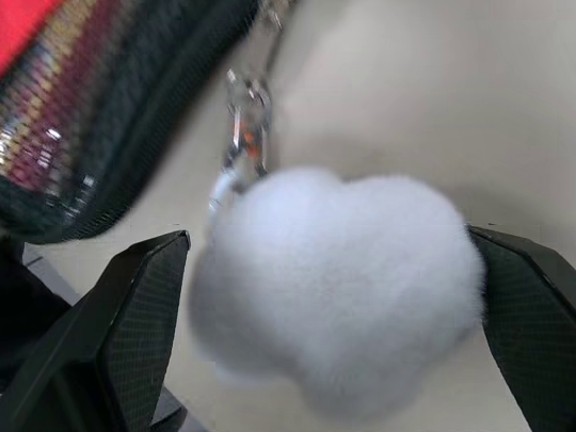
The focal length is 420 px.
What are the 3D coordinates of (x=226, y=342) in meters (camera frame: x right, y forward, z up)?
(-0.013, 0.091, -0.027)

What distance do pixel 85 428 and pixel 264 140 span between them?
0.082 m

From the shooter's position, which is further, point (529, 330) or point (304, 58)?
point (304, 58)

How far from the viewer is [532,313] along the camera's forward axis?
73 millimetres

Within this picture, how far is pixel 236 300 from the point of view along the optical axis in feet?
0.292

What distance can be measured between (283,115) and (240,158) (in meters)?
0.018

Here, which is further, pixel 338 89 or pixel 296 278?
pixel 338 89

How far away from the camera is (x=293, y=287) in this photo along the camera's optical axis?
84 millimetres

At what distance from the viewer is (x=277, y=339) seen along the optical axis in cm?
8.6

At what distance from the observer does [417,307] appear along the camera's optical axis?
82 millimetres

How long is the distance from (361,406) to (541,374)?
0.031m

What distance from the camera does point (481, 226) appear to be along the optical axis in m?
0.106

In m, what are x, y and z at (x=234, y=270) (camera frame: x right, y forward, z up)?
(-0.011, 0.089, -0.011)

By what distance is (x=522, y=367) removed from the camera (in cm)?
7.7

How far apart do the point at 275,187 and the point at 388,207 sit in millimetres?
25

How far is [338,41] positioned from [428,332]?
80 mm

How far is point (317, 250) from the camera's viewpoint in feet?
0.274

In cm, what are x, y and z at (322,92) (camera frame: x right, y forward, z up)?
(1.0, 11.8, 3.5)

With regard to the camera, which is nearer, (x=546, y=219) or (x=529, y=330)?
(x=529, y=330)

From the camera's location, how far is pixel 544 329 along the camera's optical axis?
0.071 metres
